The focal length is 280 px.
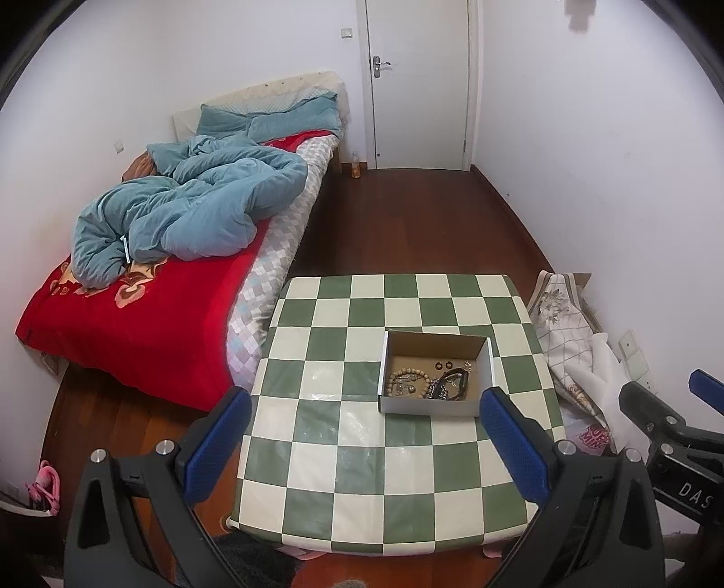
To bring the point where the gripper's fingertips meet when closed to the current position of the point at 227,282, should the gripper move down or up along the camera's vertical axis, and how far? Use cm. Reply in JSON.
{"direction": "up", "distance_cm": 9.3}

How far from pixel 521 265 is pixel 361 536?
58.84 inches

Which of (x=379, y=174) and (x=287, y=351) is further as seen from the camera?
(x=379, y=174)

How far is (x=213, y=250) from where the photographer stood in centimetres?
65.1

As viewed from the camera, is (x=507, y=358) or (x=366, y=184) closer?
(x=507, y=358)

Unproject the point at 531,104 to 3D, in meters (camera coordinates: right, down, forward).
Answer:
(0.956, -1.162, 1.048)

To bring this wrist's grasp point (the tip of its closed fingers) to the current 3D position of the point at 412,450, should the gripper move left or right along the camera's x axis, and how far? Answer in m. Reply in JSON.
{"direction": "right", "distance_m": 0.077}

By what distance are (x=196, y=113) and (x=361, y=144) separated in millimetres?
1595

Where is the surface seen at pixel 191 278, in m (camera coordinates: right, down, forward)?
(-0.457, -0.076, 0.630)

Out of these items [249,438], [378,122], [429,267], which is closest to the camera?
[249,438]

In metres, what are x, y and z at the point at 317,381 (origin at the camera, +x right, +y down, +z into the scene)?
(-0.087, 0.138, 0.494)

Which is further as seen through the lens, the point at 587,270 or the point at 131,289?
the point at 587,270

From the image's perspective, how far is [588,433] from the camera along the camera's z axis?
590 mm

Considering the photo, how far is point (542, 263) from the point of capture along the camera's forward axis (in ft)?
4.256

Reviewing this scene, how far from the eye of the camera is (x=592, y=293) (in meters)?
0.888

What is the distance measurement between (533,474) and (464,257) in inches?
58.43

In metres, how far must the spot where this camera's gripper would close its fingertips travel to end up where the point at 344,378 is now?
0.381

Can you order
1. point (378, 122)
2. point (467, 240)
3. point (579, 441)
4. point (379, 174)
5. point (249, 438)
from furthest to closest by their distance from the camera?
point (379, 174), point (378, 122), point (467, 240), point (579, 441), point (249, 438)

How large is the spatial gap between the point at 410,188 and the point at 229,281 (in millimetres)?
1787

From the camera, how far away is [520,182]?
144.8 centimetres

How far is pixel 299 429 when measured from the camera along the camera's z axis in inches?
17.02

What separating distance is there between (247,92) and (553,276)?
2.515 metres

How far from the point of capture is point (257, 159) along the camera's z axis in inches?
31.73

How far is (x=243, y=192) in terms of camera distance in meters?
0.606

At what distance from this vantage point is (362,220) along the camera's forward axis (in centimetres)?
171.0

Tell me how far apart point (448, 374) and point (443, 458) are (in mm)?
152

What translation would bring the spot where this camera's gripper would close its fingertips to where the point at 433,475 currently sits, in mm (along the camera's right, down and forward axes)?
(108, 229, 237)
